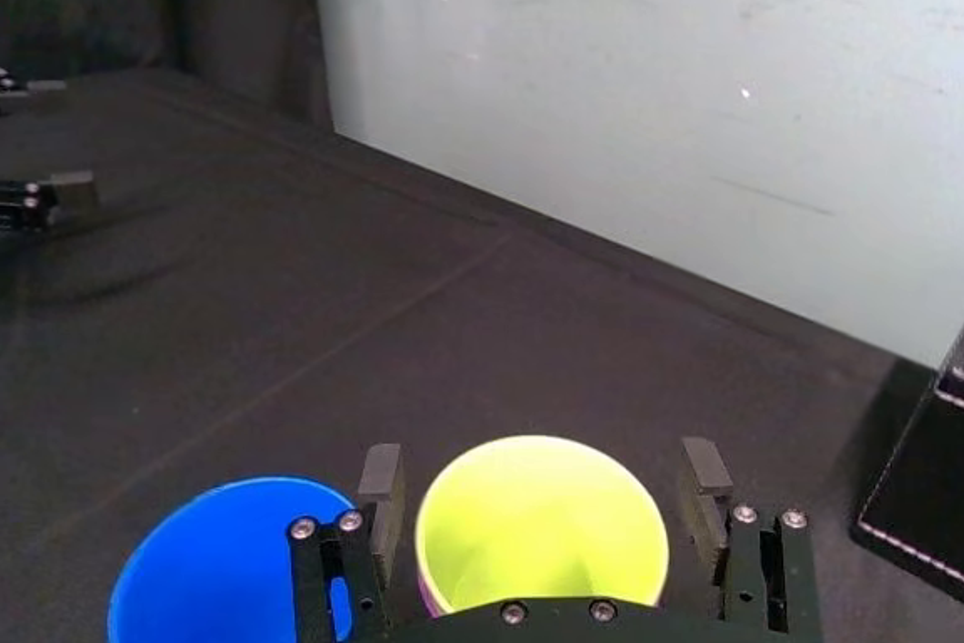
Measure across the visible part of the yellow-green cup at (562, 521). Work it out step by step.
True span ≈ 6.6 cm
Edges: (416, 529), (661, 516)
Span in pixels = √((661 − 416)² + (529 − 516)²) = 245 px
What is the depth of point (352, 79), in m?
0.993
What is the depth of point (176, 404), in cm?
32.8
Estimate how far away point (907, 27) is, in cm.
51.4
